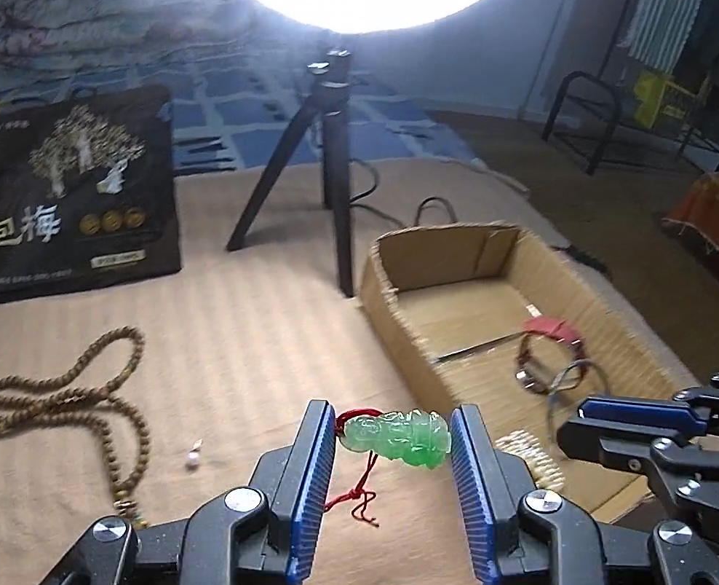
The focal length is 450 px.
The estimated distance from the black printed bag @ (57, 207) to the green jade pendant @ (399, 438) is 33.5 cm.
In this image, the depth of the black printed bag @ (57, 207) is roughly 30.0 cm.
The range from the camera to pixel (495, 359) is 35.1 cm.
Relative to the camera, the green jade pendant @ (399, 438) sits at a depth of 11.5 cm.
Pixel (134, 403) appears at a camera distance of 27.2 cm.
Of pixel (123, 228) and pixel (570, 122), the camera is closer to pixel (123, 228).
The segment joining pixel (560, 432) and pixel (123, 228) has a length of 34.0 cm.
